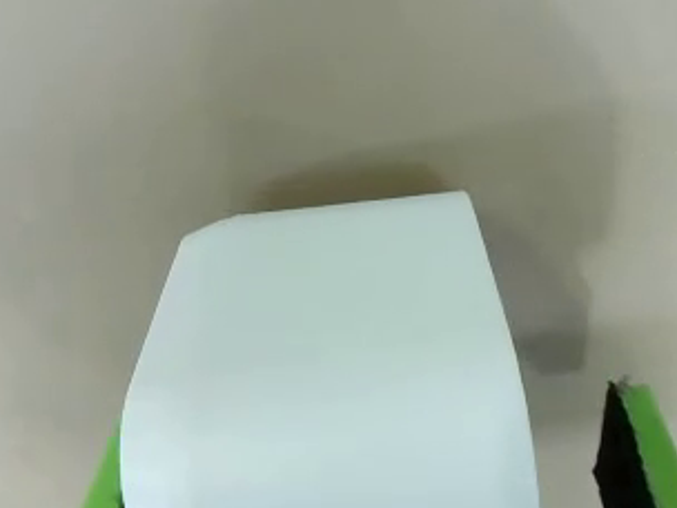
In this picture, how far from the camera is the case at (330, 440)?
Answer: 8.8 centimetres.
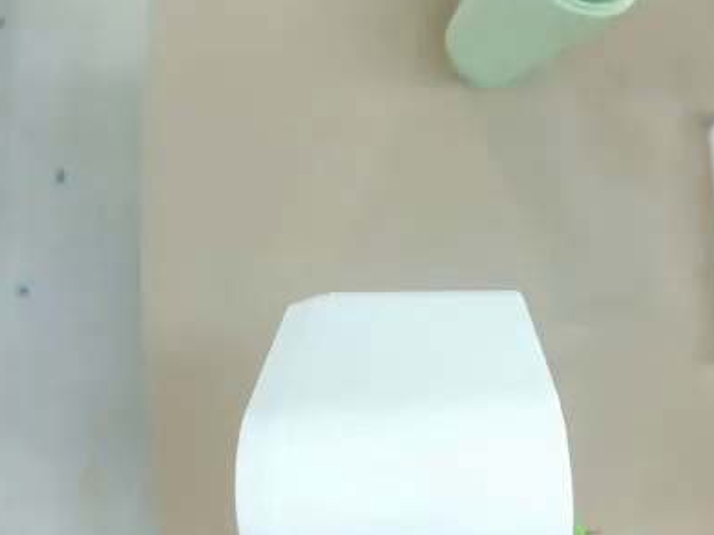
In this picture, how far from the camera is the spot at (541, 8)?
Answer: 34.1 centimetres.
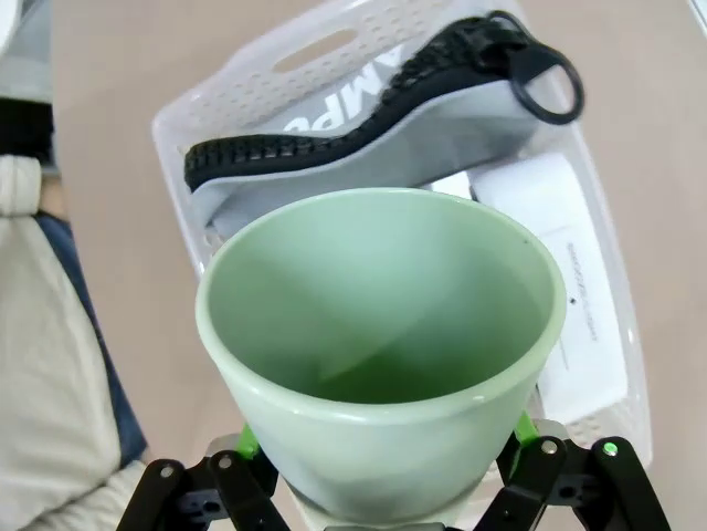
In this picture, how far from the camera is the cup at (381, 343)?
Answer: 13.9 centimetres.
